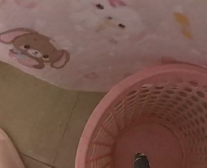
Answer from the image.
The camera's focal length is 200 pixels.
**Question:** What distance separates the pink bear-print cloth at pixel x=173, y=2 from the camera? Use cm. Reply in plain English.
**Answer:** From the viewpoint of this photo, the pink bear-print cloth at pixel x=173, y=2 is 10.3 cm away.

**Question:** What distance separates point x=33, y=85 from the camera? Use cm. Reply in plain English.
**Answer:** From the viewpoint of this photo, point x=33, y=85 is 44.8 cm away.

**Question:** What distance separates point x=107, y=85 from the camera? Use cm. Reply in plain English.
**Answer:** From the viewpoint of this photo, point x=107, y=85 is 32.1 cm away.

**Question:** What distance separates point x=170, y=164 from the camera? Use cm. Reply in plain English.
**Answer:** From the viewpoint of this photo, point x=170, y=164 is 37.3 cm away.

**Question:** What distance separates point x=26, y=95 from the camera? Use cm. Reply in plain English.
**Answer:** From the viewpoint of this photo, point x=26, y=95 is 44.2 cm away.

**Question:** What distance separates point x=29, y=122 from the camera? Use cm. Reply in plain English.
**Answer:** From the viewpoint of this photo, point x=29, y=122 is 42.3 cm away.

